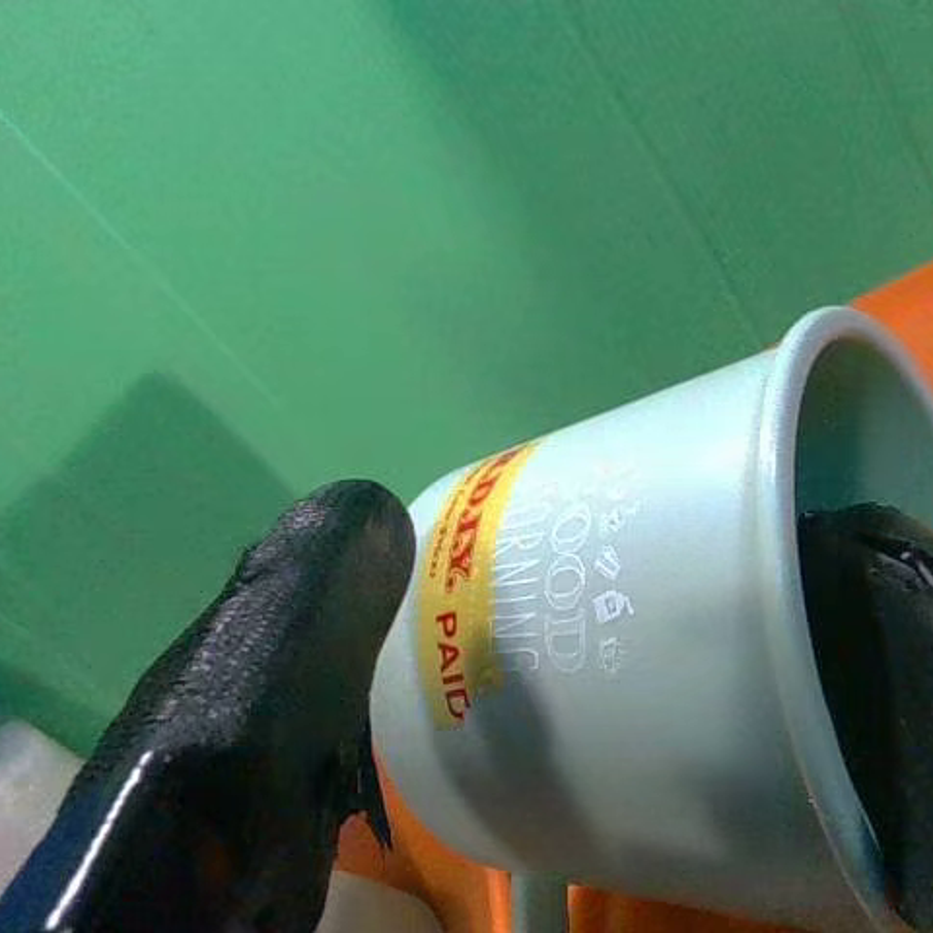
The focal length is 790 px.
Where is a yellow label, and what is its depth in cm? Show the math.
Position in the image: (455, 652)
Endpoints: (446, 727), (485, 461)
Size in pixels = sqrt((485 - 446)^2 + (727 - 461)^2) = 269 px
Physical size: about 3.8 cm
Depth = focal length * physical size / size in pixels = 790 * 3.8 / 269 = 11.2 cm
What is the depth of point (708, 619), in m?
0.079
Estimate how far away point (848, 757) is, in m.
0.083
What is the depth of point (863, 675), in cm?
8.2
